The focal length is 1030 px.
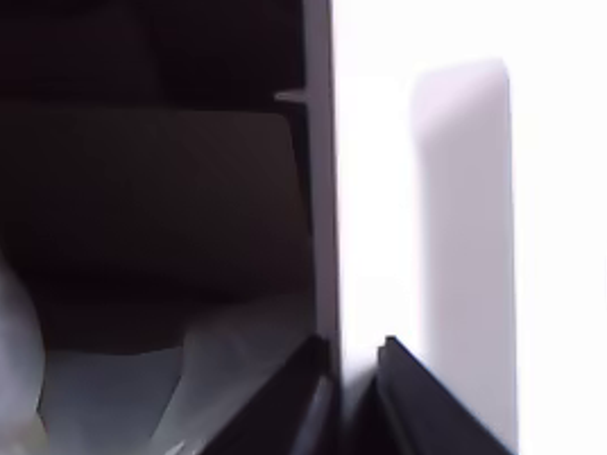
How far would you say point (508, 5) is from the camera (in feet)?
0.623

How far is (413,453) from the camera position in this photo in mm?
100

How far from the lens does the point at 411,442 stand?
0.101m

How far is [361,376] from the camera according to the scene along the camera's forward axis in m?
0.124

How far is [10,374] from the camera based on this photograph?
11.79 inches
